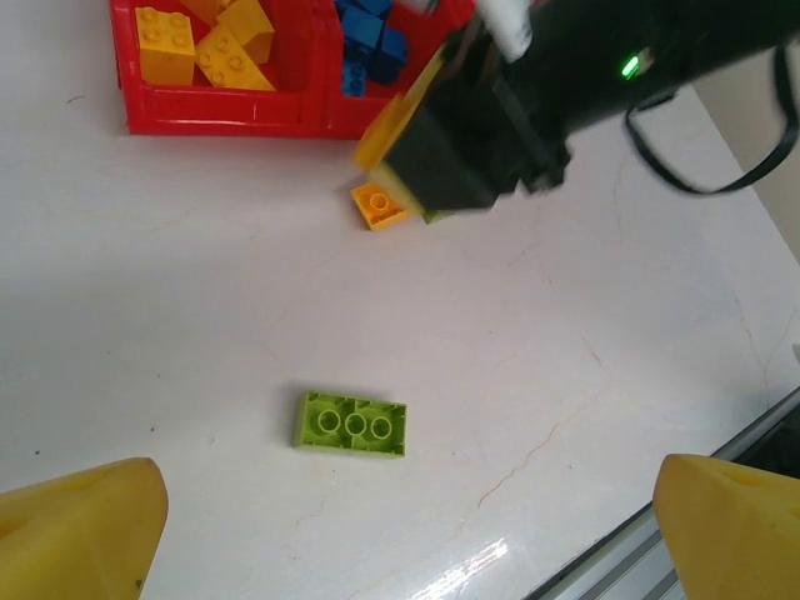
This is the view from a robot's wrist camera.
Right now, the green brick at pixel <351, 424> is 20.5 centimeters from the gripper tips.
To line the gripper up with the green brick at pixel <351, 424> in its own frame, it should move 3.2 centimeters to the left and 12.2 centimeters down.
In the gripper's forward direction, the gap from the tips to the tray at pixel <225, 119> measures 25.6 centimeters.
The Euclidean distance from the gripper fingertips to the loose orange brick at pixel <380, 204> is 28.3 centimeters.
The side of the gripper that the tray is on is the left.
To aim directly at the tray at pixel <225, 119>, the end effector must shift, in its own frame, up.
